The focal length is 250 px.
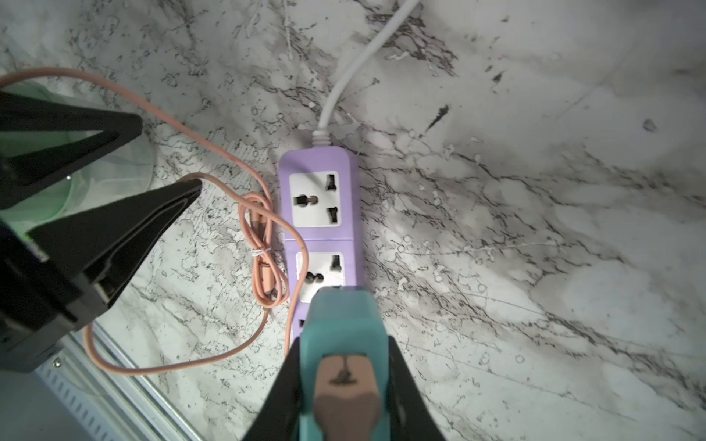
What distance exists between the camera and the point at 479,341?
0.18 meters

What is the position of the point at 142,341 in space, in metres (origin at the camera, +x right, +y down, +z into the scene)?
(-0.214, 0.126, 0.261)

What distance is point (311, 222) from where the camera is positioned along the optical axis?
0.17 metres

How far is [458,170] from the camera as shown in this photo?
0.17 metres

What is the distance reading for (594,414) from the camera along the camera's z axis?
16.9 cm

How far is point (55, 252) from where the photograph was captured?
0.326ft

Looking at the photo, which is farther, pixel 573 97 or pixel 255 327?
pixel 255 327

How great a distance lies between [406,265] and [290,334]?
0.328 feet

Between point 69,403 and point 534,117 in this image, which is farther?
point 69,403

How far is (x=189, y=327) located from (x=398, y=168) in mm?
244

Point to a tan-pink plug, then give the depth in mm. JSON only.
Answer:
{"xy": [346, 385], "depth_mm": 61}

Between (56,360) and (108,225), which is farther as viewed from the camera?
(56,360)

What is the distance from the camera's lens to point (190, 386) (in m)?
0.25

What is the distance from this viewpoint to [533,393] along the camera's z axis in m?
0.18

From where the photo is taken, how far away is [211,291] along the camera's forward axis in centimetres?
23.2

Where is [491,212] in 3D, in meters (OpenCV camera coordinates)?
(0.101, -0.001, 0.169)

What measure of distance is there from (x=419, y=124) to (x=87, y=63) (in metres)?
0.32

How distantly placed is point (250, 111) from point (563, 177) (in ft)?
0.75
